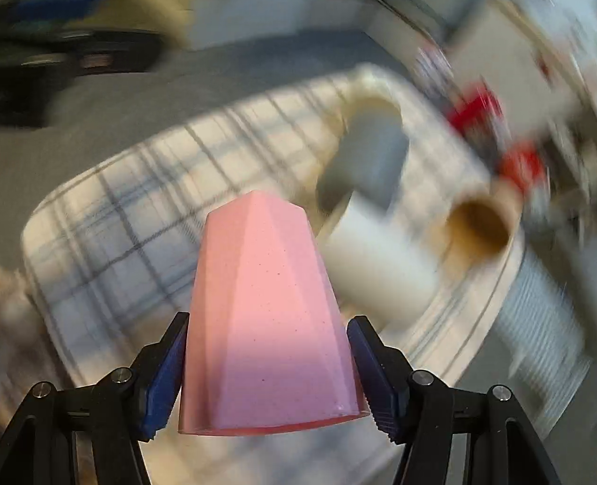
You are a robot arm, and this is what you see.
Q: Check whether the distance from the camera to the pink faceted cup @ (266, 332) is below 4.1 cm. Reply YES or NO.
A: NO
